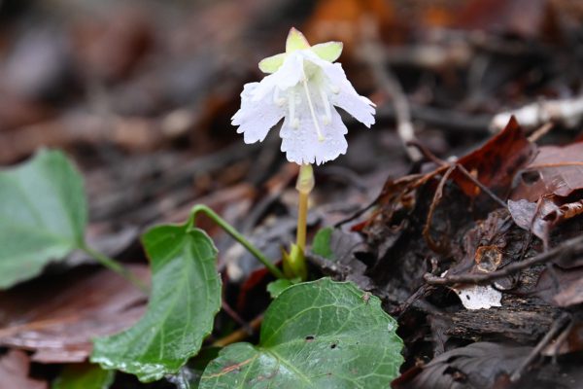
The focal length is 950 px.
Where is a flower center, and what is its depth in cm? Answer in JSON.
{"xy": [312, 109], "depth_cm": 18.5}
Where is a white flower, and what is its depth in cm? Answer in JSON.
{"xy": [302, 101], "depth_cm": 18.8}
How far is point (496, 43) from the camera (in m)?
0.313
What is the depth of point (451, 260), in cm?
19.3
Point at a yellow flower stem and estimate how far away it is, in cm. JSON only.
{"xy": [302, 218], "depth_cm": 19.9}
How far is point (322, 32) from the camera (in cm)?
37.3
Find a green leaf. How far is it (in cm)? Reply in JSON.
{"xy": [169, 305], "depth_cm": 19.9}
